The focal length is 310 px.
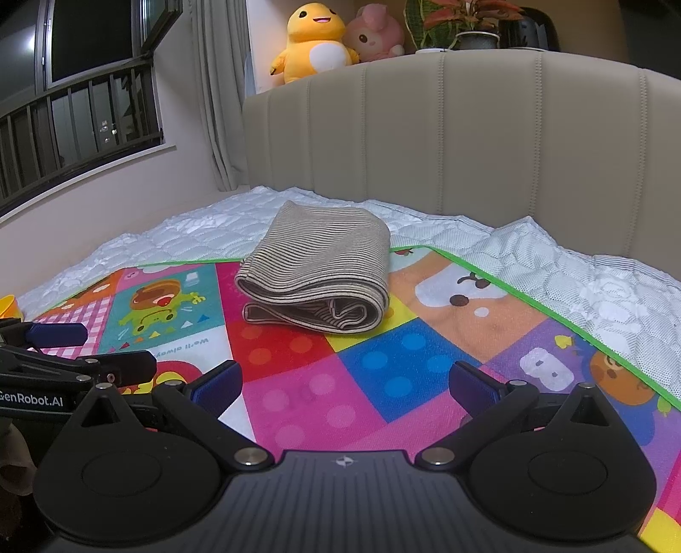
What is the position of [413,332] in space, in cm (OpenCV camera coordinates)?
(7.0, 4.3, 30.4)

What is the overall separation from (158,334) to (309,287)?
20.3cm

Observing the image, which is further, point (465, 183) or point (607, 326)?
point (465, 183)

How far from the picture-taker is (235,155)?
1.623 metres

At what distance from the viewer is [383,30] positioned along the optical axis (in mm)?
890

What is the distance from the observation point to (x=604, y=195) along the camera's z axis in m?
0.349

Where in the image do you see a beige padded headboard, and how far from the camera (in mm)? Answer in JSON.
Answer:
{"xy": [468, 127], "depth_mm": 474}

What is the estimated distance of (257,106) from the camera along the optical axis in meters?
0.855

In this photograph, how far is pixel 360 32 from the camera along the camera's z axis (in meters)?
0.913

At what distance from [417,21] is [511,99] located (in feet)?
1.870

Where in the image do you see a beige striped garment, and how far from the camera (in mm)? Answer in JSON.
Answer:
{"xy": [317, 277], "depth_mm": 305}

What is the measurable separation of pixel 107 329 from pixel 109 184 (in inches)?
56.15

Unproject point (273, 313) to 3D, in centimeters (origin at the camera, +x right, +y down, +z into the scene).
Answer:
(-7.0, 2.6, 32.3)

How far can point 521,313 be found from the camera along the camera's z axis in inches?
11.48

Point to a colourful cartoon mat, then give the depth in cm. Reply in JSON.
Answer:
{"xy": [383, 362], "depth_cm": 27.8}

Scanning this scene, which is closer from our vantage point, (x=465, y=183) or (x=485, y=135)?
(x=485, y=135)

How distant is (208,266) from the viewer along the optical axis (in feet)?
1.623

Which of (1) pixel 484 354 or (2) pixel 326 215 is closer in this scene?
(1) pixel 484 354

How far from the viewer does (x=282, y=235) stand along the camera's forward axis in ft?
1.176

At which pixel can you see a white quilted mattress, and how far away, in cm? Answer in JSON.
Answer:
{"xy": [553, 272], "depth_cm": 35.4}

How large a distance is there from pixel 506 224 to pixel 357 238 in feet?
0.976
